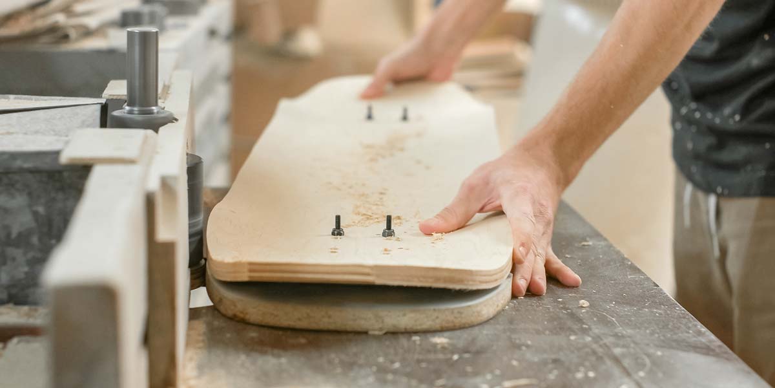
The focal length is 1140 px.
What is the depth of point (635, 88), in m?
1.07
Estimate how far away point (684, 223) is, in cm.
143.0
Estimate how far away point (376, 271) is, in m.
0.91
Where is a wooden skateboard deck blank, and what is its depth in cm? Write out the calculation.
Position in the image: (360, 191)
Opposite edges: (209, 218), (497, 154)
Size in pixels = √((497 − 209)² + (218 − 154)²) = 295 px
Actual size ≈ 28.0 cm
Distance = focal length × actual size ÷ size in pixels = 1140 × 28.0 ÷ 295 = 108.2 cm
